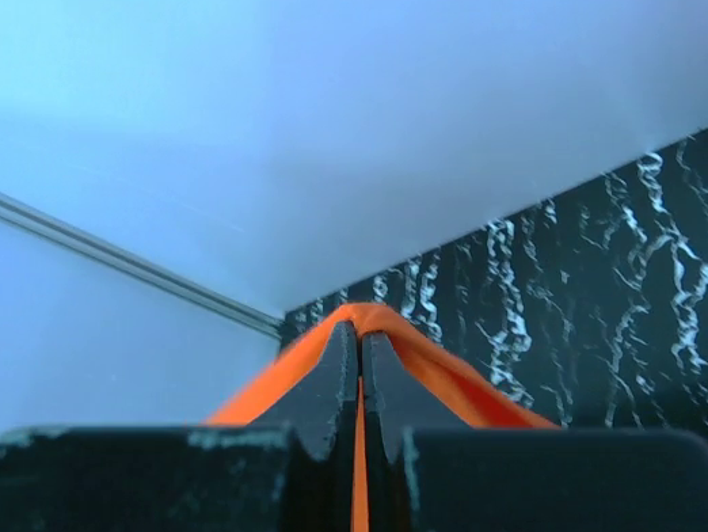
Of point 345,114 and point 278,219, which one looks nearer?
point 345,114

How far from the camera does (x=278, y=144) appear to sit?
67.7 centimetres

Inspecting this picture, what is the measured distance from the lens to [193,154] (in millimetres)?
703

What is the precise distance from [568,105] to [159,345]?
2.489 ft

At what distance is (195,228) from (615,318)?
24.40 inches

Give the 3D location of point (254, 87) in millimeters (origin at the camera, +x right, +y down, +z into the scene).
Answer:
(-112, -201, 600)

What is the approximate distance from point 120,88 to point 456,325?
527 mm

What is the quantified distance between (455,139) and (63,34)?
1.466ft

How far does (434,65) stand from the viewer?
0.559m

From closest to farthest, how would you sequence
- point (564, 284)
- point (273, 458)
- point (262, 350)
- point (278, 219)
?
1. point (273, 458)
2. point (564, 284)
3. point (278, 219)
4. point (262, 350)

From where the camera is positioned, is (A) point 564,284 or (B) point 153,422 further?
(B) point 153,422

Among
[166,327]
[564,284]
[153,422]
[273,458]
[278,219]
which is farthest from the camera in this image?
[166,327]

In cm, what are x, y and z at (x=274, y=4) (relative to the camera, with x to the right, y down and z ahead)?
(-7.6, -25.1, 51.1)

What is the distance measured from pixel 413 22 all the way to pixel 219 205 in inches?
16.10

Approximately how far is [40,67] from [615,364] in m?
0.719

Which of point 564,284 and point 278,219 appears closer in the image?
point 564,284

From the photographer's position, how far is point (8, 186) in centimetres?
79.5

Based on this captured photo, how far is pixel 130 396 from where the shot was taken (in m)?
0.884

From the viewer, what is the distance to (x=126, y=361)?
89.8 centimetres

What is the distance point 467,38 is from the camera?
1.730 feet

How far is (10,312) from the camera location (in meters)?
0.799

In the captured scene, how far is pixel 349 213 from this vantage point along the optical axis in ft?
2.621

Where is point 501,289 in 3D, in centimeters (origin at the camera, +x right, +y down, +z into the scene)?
(20.3, 3.3, 72.7)
